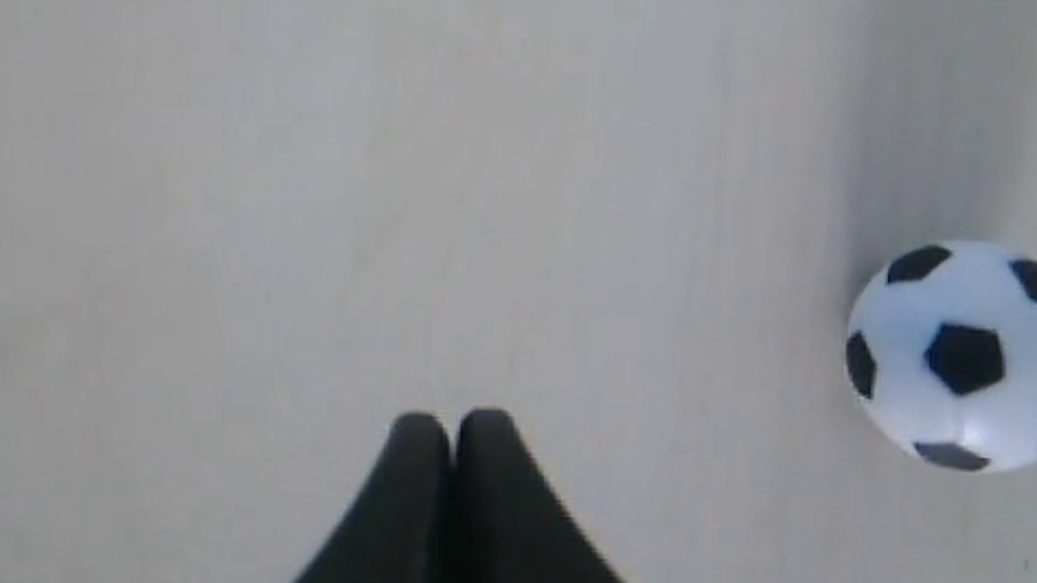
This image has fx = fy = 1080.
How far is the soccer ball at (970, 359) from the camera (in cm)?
15.5
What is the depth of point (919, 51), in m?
0.183
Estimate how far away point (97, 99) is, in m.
0.165
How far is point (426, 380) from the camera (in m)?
0.174
